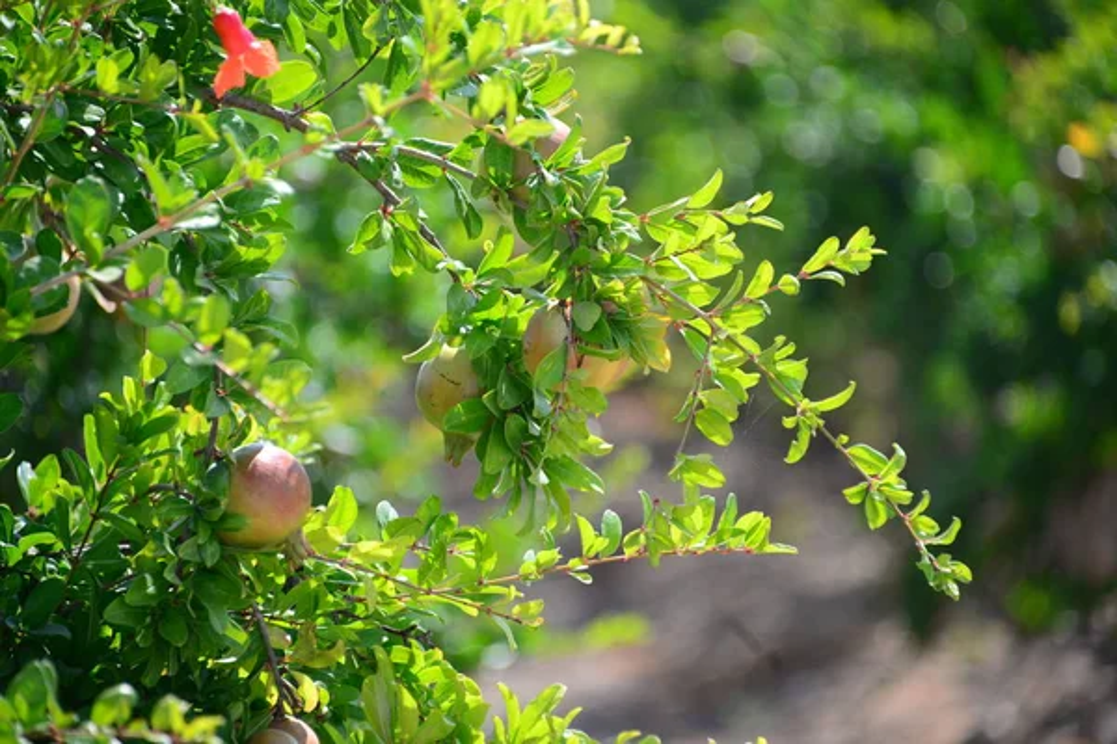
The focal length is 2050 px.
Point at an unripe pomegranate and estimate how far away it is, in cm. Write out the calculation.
Pixel: (447, 395)
Opposite edges: (444, 345), (451, 462)
Apparent span = sqrt((451 - 444)^2 + (462 - 345)^2) = 117 px
Physical span: about 7.5 cm
Depth = focal length * physical span / apparent span = 2050 * 7.5 / 117 = 131.4 cm
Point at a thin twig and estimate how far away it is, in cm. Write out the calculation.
Pixel: (226, 190)
Opposite edges: (32, 294), (423, 90)
Apparent span = sqrt((423 - 32)^2 + (294 - 90)^2) = 441 px
Physical span: about 24.2 cm
Depth = focal length * physical span / apparent span = 2050 * 24.2 / 441 = 112.5 cm
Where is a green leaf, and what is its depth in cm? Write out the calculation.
Pixel: (90, 216)
Opposite edges: (88, 177), (90, 265)
Apparent span = sqrt((90 - 88)^2 + (265 - 177)^2) = 88 px
Physical span: about 4.8 cm
Depth = focal length * physical span / apparent span = 2050 * 4.8 / 88 = 111.8 cm
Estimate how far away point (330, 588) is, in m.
1.364
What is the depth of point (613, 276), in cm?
126.3
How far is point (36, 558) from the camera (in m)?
1.335
